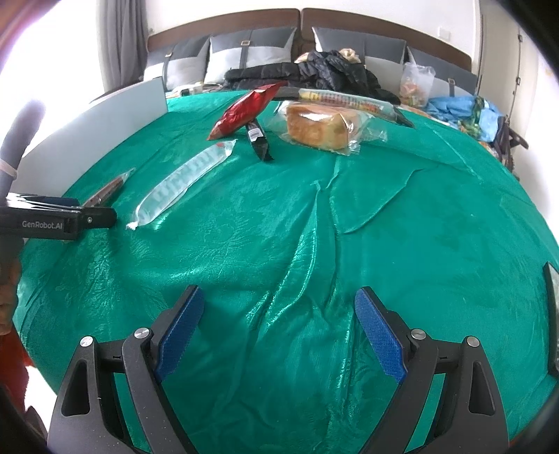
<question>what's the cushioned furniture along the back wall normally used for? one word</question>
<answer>Sitting</answer>
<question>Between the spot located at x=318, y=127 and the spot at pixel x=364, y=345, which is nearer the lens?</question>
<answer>The spot at pixel x=364, y=345.</answer>
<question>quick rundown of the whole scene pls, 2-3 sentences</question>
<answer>A wrinkled green cover is spread over a wide surface, with several packaged items toward the far side and left. A hand-held black tool comes in from the left, and gripper fingers show at the bottom. Behind are grey and white cushions, a black garment and some blue fabric.</answer>
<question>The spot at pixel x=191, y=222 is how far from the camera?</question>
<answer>~6.3 in.</answer>
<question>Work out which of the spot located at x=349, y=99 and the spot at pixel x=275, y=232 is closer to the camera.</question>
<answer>The spot at pixel x=275, y=232.</answer>
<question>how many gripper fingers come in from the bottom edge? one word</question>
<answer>Two</answer>
